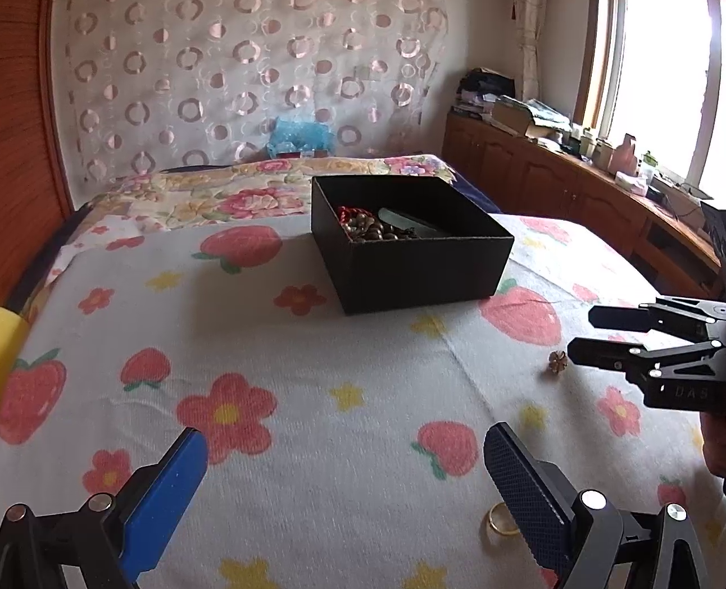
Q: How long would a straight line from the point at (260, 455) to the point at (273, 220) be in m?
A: 0.250 m
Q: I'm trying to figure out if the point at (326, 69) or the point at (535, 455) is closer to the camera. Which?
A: the point at (535, 455)
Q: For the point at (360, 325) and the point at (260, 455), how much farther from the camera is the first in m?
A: 0.081 m
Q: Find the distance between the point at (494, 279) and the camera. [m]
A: 0.256 m
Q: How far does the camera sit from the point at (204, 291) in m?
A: 0.241 m
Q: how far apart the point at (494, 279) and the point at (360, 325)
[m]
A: 0.112 m
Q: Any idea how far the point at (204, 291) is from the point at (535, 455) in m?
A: 0.248 m
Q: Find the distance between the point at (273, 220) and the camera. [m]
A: 0.341 m
